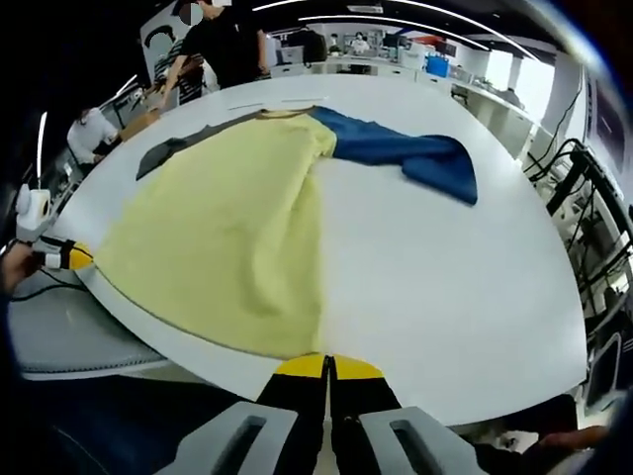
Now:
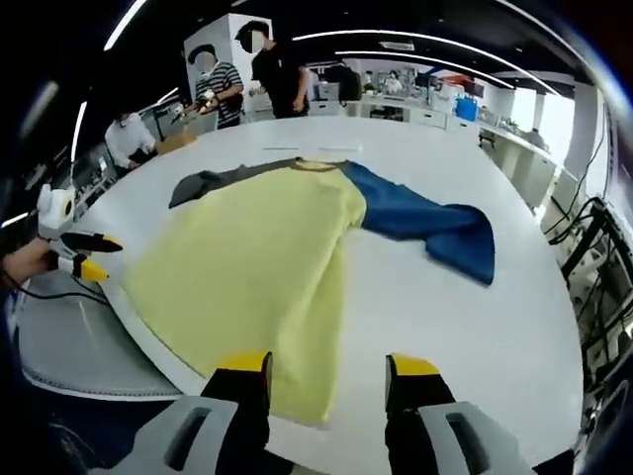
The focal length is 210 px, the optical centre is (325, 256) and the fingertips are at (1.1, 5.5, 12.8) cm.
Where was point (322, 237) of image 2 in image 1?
[292, 168]
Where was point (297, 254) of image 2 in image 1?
[267, 187]
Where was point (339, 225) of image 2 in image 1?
[309, 155]
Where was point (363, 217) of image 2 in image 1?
[334, 148]
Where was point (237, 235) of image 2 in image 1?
[205, 183]
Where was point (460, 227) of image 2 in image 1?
[436, 153]
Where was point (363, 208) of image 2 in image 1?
[333, 139]
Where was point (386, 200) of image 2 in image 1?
[356, 133]
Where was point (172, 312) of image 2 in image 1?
[147, 274]
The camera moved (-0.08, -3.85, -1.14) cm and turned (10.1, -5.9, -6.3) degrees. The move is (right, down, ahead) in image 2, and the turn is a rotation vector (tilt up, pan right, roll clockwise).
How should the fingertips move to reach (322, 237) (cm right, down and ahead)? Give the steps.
Match in image 1: (292, 168)
Lens distortion: too large to triangulate
Estimated depth: about 24.3 cm
Right of the camera = (x - centre x) * depth / focal length = (322 - 325) * 24.3 / 210 = -0.3 cm
Down from the camera = (y - centre y) * depth / focal length = (237 - 256) * 24.3 / 210 = -2.2 cm
From the fingertips = (right, down, depth) - fingertips = (-0.3, -2.2, 24.3) - (1.1, 5.5, 12.8) = (-1.4, -7.7, 11.5) cm
Is that point where the fingertips would close? no
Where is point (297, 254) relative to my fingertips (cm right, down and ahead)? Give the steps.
Match in image 1: (267, 187)
Lens distortion: too large to triangulate
Estimated depth: about 23.0 cm
Right of the camera = (x - centre x) * depth / focal length = (297 - 325) * 23.0 / 210 = -3.1 cm
Down from the camera = (y - centre y) * depth / focal length = (254 - 256) * 23.0 / 210 = -0.2 cm
From the fingertips = (right, down, depth) - fingertips = (-3.1, -0.2, 23.0) - (1.1, 5.5, 12.8) = (-4.2, -5.7, 10.2) cm
Is that point where the fingertips would close? no
